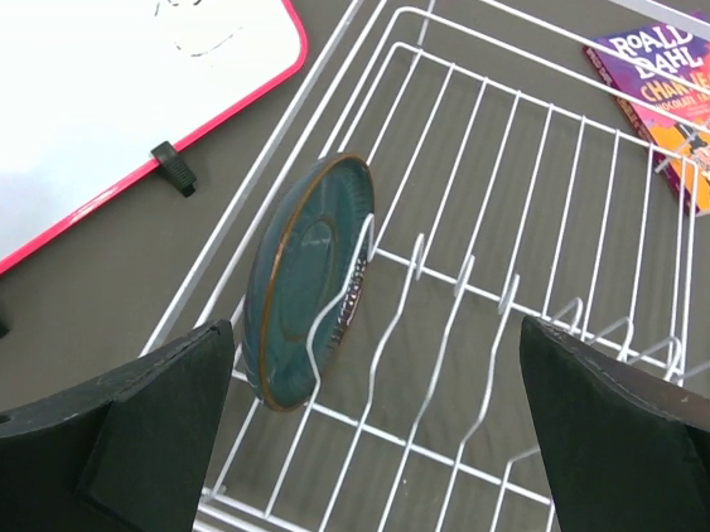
Who's farther from the camera here, the point at (329, 451) or the point at (62, 445)? Use a full sentence. Between the point at (329, 451) and the point at (62, 445), the one lying at greater depth is the point at (329, 451).
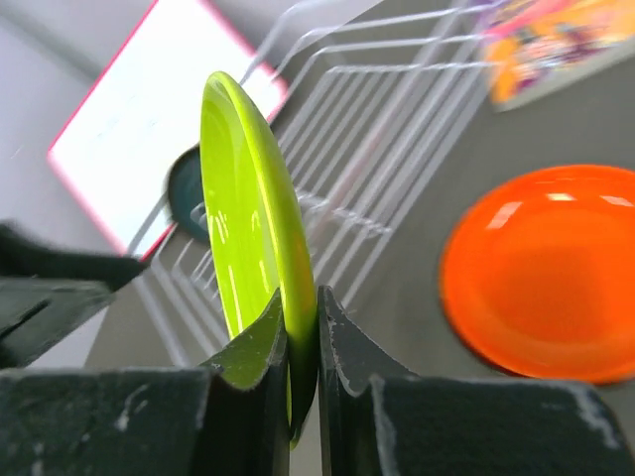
Who's farther from the camera here, the point at (611, 403) or the point at (424, 261)? Use a full sentence. Between the point at (611, 403) and the point at (424, 261), the one lying at greater depth is the point at (424, 261).
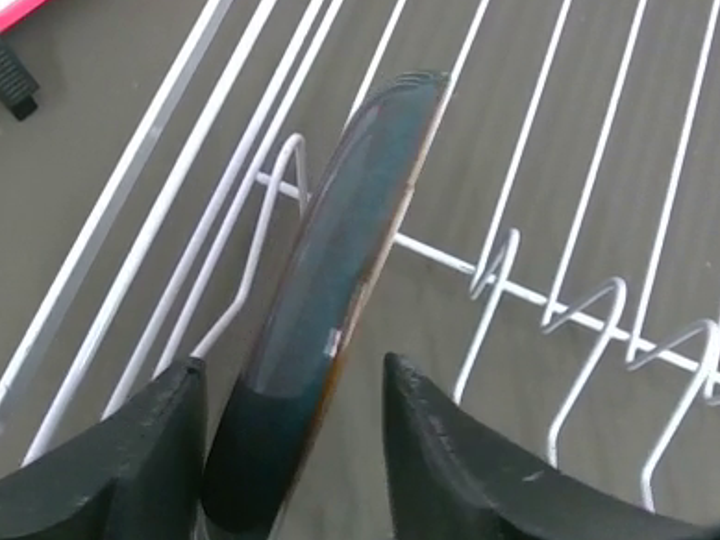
Who's farther from the camera here, the point at (695, 267) or the point at (326, 533)? Use a full sentence. Between the point at (695, 267) and the point at (326, 533), the one lying at greater depth is the point at (695, 267).
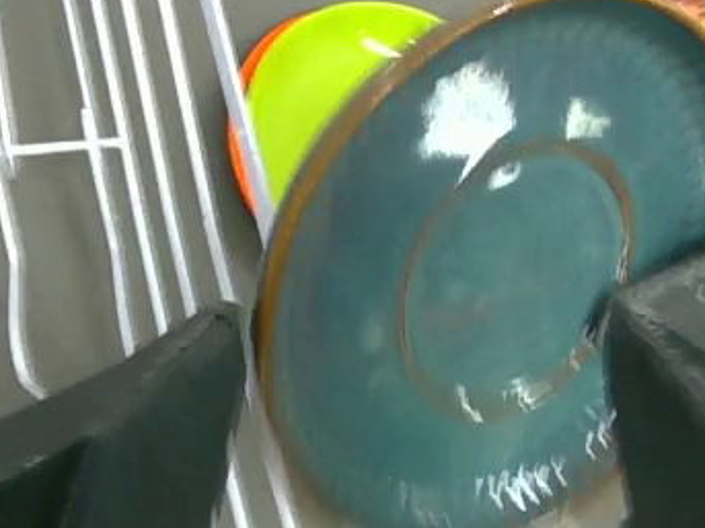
Who's farther from the camera here, the point at (212, 463) or the point at (539, 272)? Use a full sentence. Between the point at (212, 463) and the point at (539, 272), the one lying at greater depth is the point at (539, 272).
